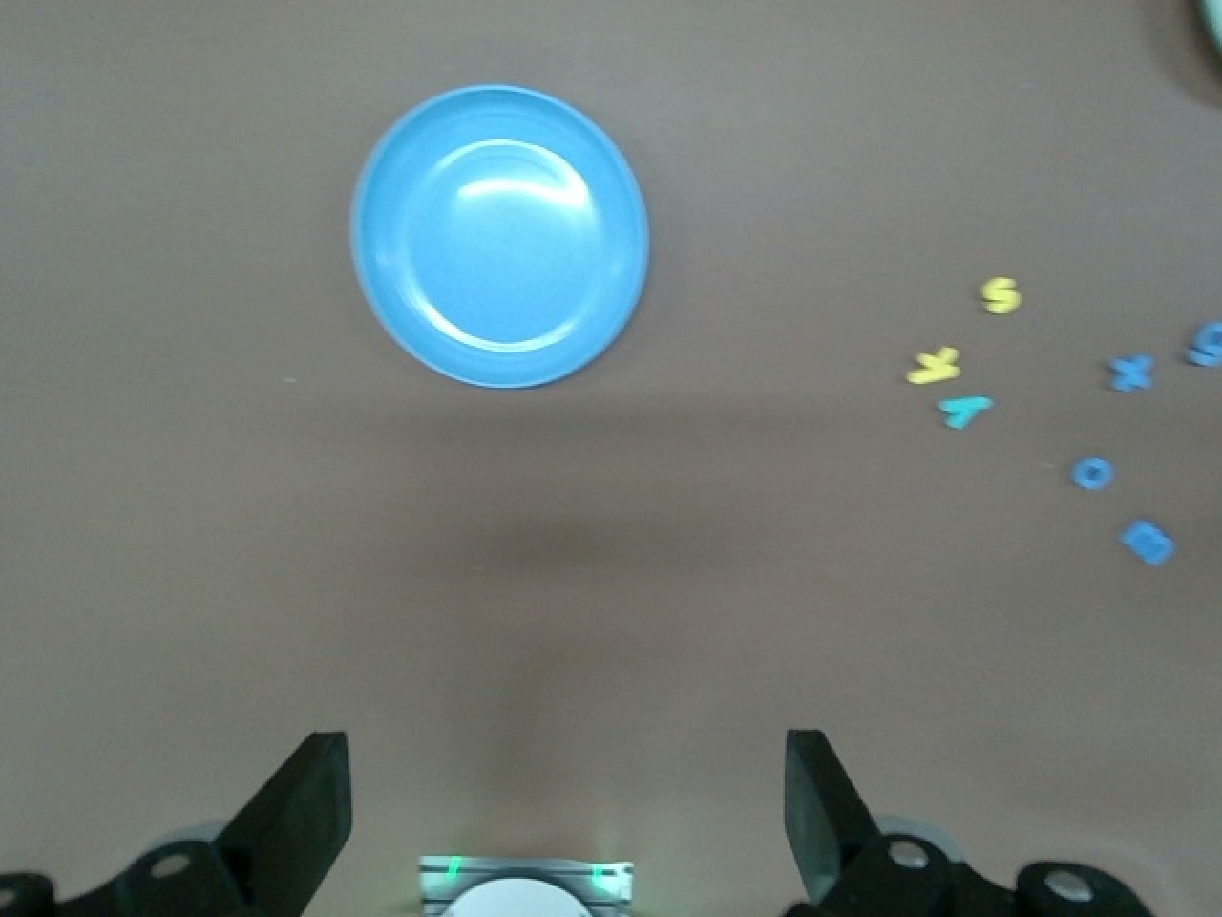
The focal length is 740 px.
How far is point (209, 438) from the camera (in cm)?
55.9
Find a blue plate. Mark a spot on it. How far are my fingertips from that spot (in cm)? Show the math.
Where the fingertips would meet: pixel (570, 746), depth ≈ 16.4 cm
Blue plate: pixel (503, 228), depth ≈ 51.5 cm
Forward = object depth - fingertip depth = 51.5 - 16.4 = 35.1 cm
Right of the fingertips ≈ -6.9 cm
Down from the fingertips ≈ -22.9 cm
Distance = √(forward² + right² + down²) = √(35.1² + (-6.9)² + (-22.9)²) = 42.5 cm
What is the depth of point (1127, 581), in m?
0.609
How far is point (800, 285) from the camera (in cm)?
53.7
